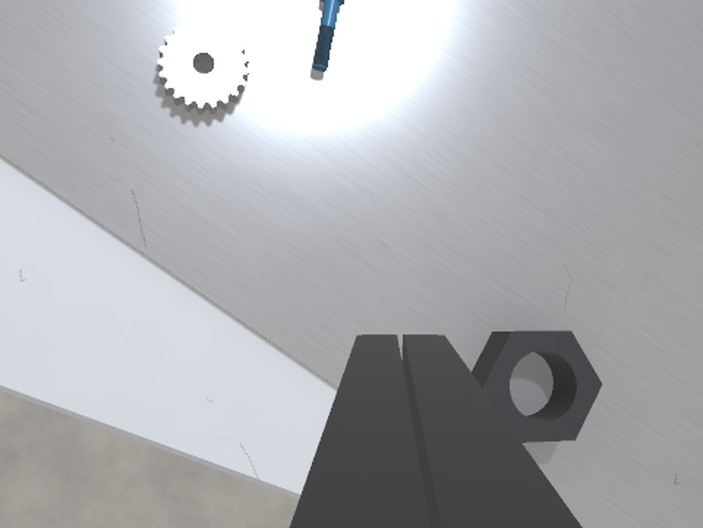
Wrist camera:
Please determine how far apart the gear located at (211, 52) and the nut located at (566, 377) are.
17.2 centimeters
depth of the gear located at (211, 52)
29.9 centimeters
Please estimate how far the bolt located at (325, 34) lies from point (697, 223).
16.3 centimeters
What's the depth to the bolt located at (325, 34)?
31.0 centimeters
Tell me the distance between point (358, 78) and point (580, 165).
9.2 centimeters
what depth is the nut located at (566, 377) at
31.0 centimeters
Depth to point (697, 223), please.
33.7 centimeters
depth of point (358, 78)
31.7 centimeters
